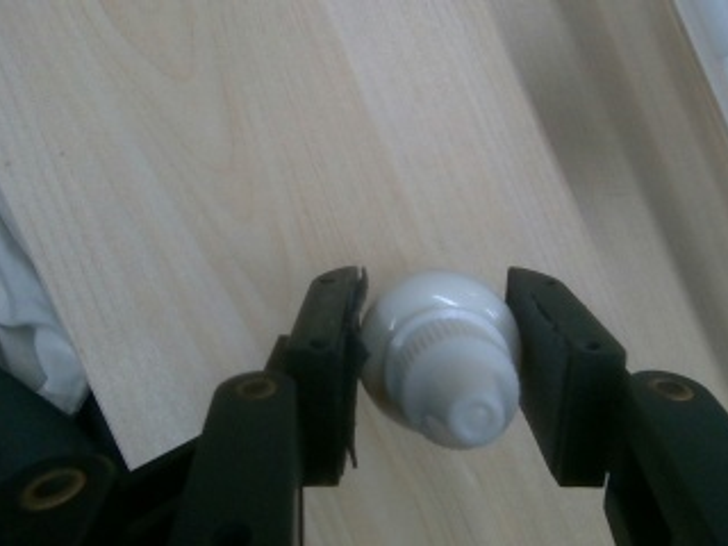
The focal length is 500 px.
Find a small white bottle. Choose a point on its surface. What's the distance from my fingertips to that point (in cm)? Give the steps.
Where the fingertips would meet: pixel (424, 301), depth ≈ 11.2 cm
Small white bottle: pixel (442, 340), depth ≈ 7.8 cm
Forward = object depth - fingertip depth = 7.8 - 11.2 = -3.4 cm
Right of the fingertips ≈ 0.0 cm
Down from the fingertips ≈ 0.4 cm
Distance = sqrt(forward^2 + right^2 + down^2) = sqrt((-3.4)^2 + 0.0^2 + 0.4^2) = 3.4 cm
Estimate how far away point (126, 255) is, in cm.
14.6
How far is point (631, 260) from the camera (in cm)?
15.7
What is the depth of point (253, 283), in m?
0.149
